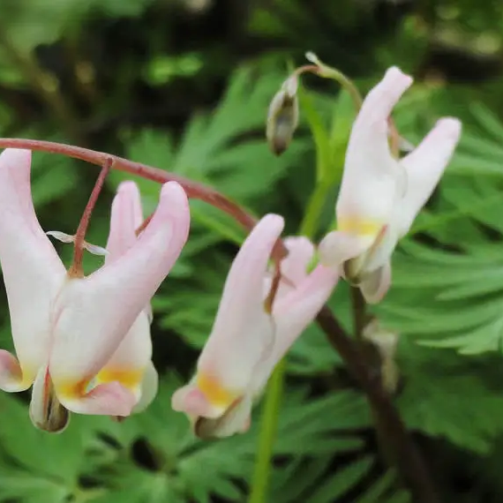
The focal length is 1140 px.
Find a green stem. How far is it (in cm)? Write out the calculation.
Location: (280, 371)
Edge pixels: (253, 501), (319, 183)
Size in pixels = sqrt((319 - 253)^2 + (501 - 183)^2) = 325 px
True size: about 2.8 cm
Depth = focal length * true size / size in pixels = 1140 * 2.8 / 325 = 9.8 cm
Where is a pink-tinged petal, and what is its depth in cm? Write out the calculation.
Location: (24, 259)
Edge pixels: (8, 149), (34, 373)
Size in pixels = sqrt((34 - 8)^2 + (373 - 149)^2) = 226 px
True size: about 1.5 cm
Depth = focal length * true size / size in pixels = 1140 * 1.5 / 226 = 7.6 cm
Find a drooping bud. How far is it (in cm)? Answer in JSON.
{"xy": [283, 116], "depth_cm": 9.1}
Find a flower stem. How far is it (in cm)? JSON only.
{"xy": [125, 167], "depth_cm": 8.1}
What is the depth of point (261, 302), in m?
0.081
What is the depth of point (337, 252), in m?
0.084
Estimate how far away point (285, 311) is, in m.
0.085
